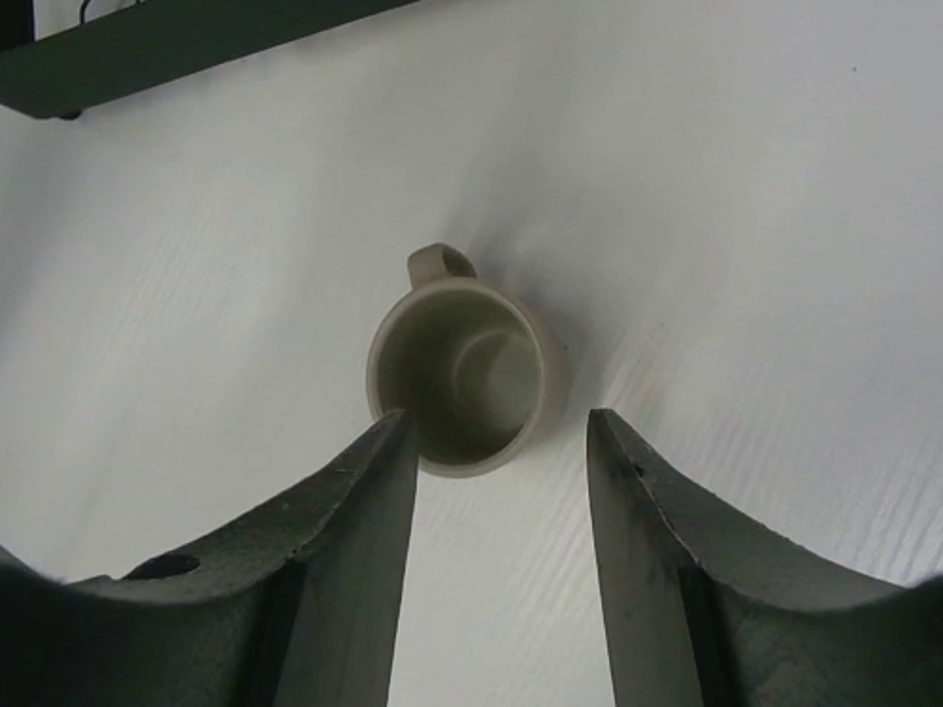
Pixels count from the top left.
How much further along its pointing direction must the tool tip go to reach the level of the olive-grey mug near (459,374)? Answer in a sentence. I'd say 9.2 cm.
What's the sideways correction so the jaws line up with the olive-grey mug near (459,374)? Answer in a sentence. It's 1.9 cm to the left.
